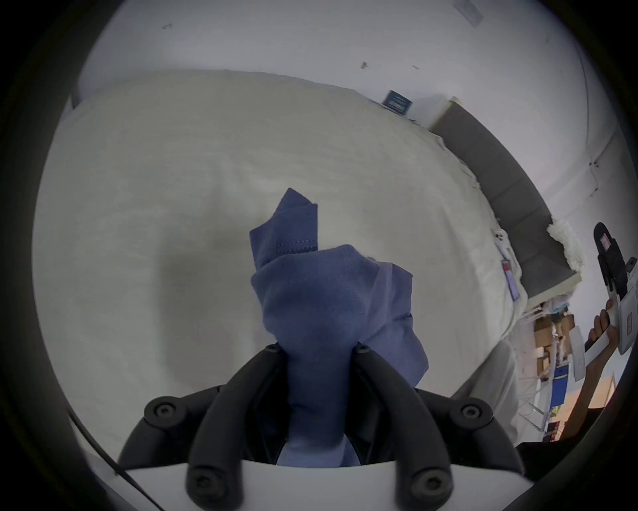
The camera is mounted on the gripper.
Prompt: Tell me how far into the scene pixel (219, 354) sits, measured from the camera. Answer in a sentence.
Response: I'd estimate 14.5 centimeters.

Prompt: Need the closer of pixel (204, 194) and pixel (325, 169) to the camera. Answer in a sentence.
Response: Pixel (204, 194) is closest.

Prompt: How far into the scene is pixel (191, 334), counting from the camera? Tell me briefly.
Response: Around 14.2 centimeters.

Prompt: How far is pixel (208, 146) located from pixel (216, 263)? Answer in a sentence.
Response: It comes to 20.3 centimeters.

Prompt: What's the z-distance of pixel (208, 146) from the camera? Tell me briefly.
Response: About 23.3 centimeters.

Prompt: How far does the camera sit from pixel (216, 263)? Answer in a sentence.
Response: That's 17.8 centimeters.

